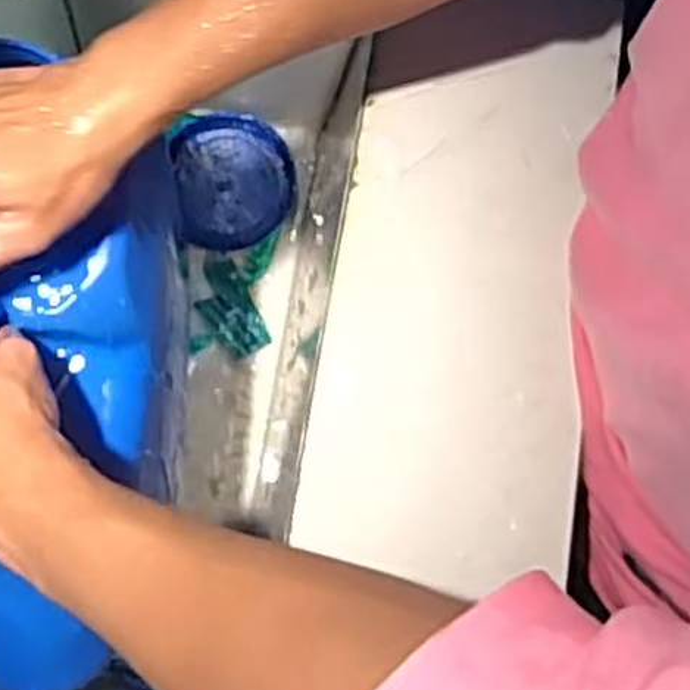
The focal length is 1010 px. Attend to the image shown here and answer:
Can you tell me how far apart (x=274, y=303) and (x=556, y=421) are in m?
0.385

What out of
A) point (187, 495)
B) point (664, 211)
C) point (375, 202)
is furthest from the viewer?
point (187, 495)

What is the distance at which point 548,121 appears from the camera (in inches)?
22.74

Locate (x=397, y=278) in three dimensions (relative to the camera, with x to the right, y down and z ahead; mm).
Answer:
(28, -38, 566)

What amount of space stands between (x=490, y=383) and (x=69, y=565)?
0.269 meters

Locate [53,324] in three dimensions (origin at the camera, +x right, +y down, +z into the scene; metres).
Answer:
(-0.149, -0.011, 0.506)

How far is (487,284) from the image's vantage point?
0.572 m

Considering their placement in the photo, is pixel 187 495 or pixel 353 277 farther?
pixel 187 495

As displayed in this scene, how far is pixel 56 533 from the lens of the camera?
0.385 m

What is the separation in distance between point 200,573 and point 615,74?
391 millimetres

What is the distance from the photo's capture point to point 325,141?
3.058 feet

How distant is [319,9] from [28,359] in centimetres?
20.7

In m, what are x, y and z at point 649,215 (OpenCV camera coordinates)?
(0.114, -0.051, 0.395)

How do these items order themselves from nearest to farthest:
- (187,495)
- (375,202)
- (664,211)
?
(664,211)
(375,202)
(187,495)

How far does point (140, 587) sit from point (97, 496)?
45mm

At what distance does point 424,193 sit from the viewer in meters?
0.560

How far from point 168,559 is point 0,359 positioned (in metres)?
0.153

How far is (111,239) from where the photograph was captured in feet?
1.669

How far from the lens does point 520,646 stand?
299 millimetres

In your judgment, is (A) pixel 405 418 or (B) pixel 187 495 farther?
(B) pixel 187 495

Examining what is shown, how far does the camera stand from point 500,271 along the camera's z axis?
57.2 centimetres

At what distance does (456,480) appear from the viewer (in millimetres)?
558
